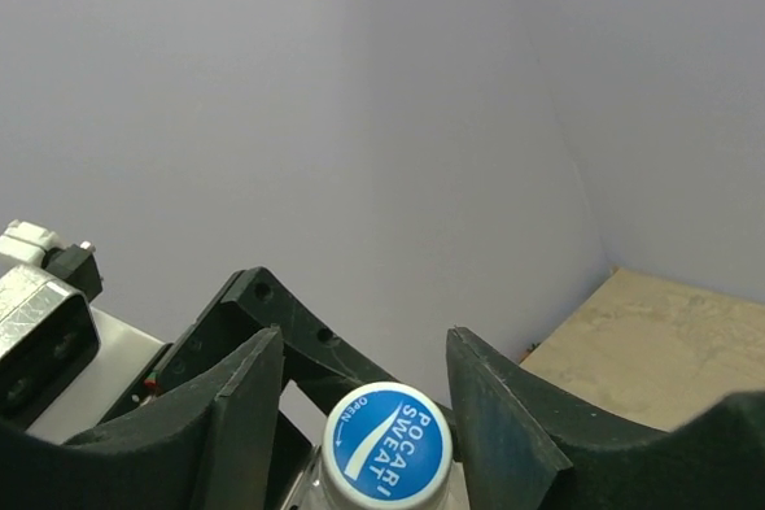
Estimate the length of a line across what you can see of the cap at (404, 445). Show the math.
Physical span: about 2.8 cm
Edge pixels: (322, 445), (451, 445)
Apparent span = 451 - 322 = 129 px
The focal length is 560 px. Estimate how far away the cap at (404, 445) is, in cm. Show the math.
Depth = focal length * physical span / apparent span = 560 * 2.8 / 129 = 12.2 cm
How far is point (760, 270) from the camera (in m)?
0.74
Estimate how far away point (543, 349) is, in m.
0.88
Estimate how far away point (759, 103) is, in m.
0.62
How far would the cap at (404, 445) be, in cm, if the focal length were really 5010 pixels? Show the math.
Depth = focal length * physical span / apparent span = 5010 * 2.8 / 129 = 108.7 cm
